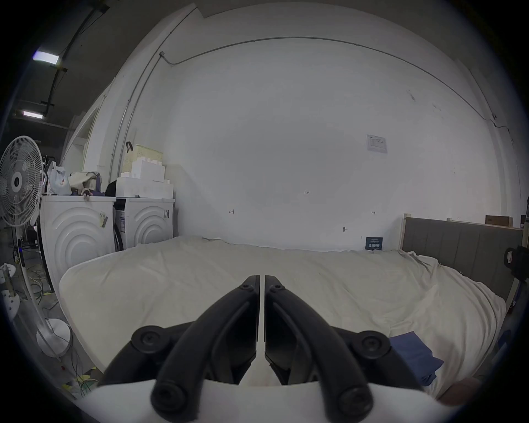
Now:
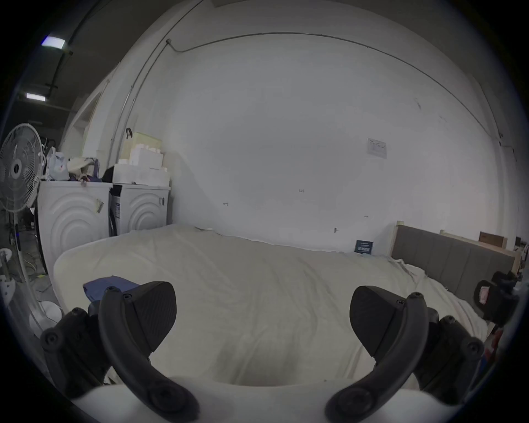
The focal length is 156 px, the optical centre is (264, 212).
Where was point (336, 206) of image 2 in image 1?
[343, 205]
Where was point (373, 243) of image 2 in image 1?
[383, 238]
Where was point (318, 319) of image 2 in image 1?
[341, 317]
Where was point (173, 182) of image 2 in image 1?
[177, 194]
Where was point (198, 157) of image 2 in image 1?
[200, 167]
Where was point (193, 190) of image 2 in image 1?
[198, 200]
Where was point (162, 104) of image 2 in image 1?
[160, 117]
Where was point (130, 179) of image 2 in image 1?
[134, 193]
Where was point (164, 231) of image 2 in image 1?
[172, 243]
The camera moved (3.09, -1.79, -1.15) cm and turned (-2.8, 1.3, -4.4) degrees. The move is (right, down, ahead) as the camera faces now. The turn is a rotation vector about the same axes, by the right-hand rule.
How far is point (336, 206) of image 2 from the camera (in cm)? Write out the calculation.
Match in image 1: (343, 205)
Lens distortion: too large to triangulate
Depth by eye ≈ 121.9 cm
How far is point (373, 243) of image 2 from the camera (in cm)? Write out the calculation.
Match in image 1: (383, 238)
Lens distortion: too large to triangulate
Depth by eye ≈ 117.2 cm
